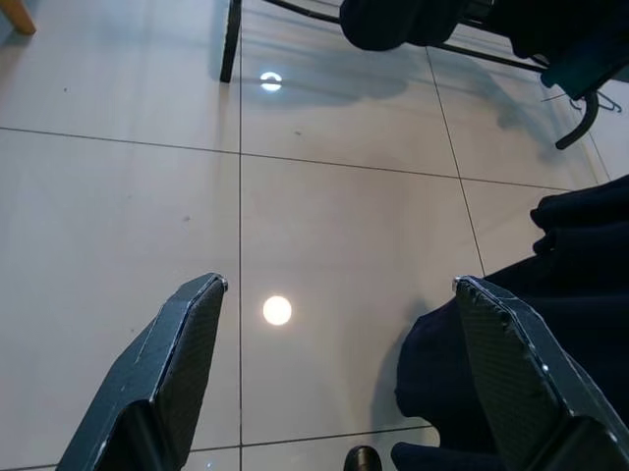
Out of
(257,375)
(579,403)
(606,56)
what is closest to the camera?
(579,403)

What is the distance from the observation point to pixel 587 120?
1140mm

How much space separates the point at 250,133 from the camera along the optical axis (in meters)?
0.87

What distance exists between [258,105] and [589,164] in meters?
0.95

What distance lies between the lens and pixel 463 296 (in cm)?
10.8

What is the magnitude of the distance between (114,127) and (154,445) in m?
0.87

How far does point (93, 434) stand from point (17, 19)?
1047 mm

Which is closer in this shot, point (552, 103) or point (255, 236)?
point (255, 236)

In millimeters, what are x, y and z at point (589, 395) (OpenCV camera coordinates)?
(47, 29, 67)

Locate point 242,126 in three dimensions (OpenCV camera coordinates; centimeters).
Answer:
(-16.7, -23.4, 88.3)

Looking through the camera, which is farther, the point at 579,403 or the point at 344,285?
the point at 344,285

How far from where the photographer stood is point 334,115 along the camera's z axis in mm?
950

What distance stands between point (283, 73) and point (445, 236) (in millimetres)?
556

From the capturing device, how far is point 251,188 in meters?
0.83

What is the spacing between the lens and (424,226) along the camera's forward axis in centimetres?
87.1

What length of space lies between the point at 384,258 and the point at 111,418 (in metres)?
0.78

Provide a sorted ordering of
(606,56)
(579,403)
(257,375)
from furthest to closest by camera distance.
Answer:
1. (606,56)
2. (257,375)
3. (579,403)

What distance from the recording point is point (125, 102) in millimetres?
835

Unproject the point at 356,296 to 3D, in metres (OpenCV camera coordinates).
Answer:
(0.077, 0.130, 0.783)

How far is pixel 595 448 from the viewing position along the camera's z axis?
0.212 feet

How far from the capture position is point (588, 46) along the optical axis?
3.175 ft

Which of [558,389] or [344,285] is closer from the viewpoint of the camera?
[558,389]

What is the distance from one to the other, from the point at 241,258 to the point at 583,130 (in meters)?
1.04
